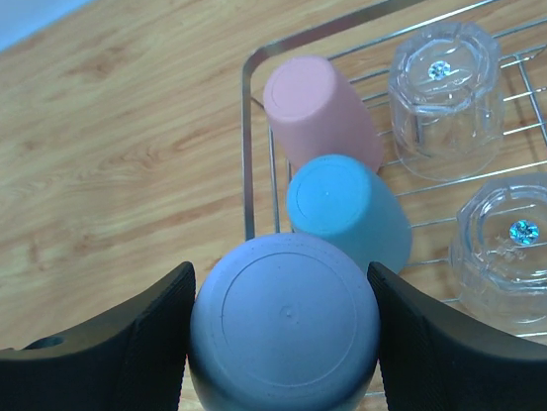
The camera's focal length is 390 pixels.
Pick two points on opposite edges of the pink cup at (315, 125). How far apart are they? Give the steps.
Real size ≈ 6.3 cm
Opposite edges: (282, 146), (360, 99)
Apparent size = √((360 − 282)² + (146 − 99)²) = 91 px
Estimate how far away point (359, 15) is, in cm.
27.8
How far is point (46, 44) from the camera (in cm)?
64.1
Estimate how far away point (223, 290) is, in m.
0.109
